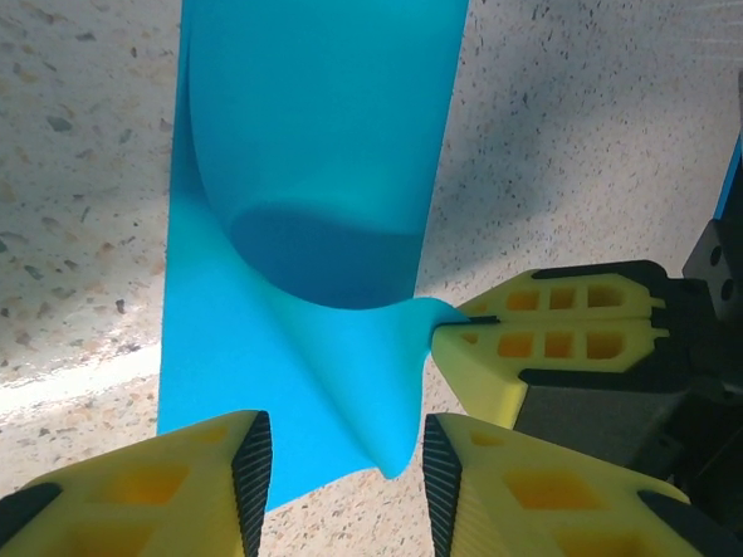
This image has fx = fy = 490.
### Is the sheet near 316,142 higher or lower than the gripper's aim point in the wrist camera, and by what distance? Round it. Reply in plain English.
You need 4 cm up.

